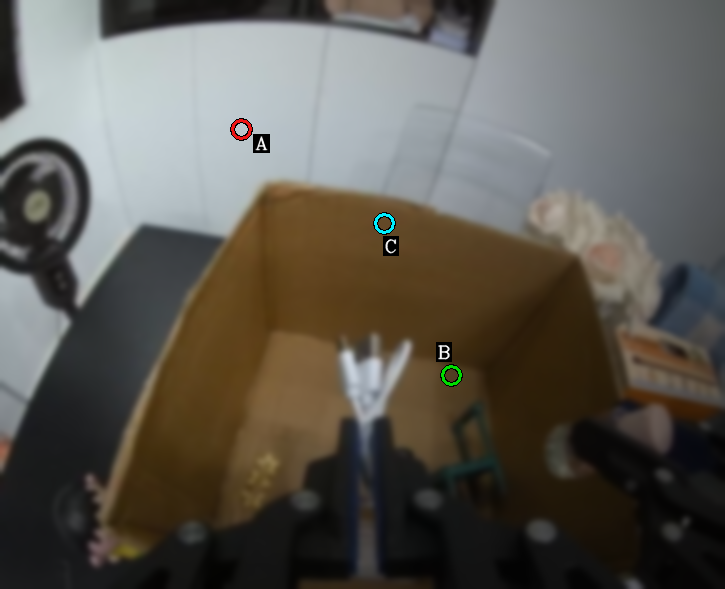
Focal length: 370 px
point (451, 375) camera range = 44 cm
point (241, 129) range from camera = 111 cm
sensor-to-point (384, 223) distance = 30 cm
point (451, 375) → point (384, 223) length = 23 cm
